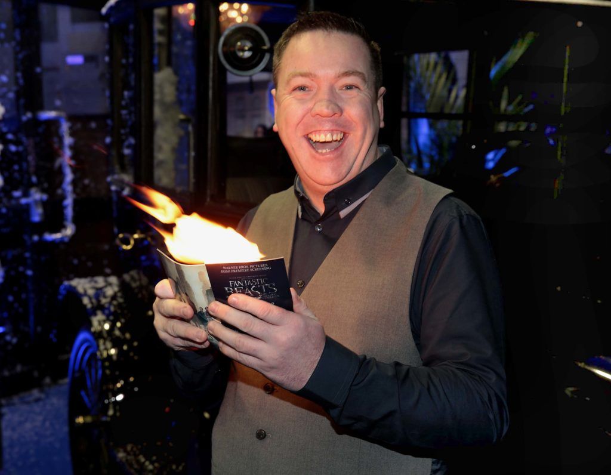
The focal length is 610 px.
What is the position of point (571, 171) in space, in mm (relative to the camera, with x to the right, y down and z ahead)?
(833, -207, 1908)

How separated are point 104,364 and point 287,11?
1952 millimetres

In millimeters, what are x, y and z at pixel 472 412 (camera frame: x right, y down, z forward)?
(349, 367, 1275)

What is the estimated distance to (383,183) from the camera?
1.66m

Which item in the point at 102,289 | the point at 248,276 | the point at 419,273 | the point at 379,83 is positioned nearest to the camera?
the point at 248,276

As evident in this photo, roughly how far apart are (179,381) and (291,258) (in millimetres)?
481

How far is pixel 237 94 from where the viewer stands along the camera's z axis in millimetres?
2678

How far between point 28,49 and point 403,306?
15.5 ft

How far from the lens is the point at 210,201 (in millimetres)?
2658

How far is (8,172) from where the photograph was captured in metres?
5.12

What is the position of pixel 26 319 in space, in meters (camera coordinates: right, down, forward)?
(-2.42, 0.71, 5.28)

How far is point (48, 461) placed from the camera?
157 inches

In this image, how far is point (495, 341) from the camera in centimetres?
136

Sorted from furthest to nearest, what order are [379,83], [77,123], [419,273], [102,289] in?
[77,123], [102,289], [379,83], [419,273]

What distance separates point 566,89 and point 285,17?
1129 mm

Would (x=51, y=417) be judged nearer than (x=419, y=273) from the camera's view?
No

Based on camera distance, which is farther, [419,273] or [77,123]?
[77,123]

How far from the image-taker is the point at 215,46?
256 centimetres

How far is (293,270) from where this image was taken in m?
1.73

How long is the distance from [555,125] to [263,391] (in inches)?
48.0

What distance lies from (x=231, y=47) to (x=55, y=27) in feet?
13.9

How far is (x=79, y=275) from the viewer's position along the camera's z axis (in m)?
5.38

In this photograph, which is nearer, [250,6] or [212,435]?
[212,435]
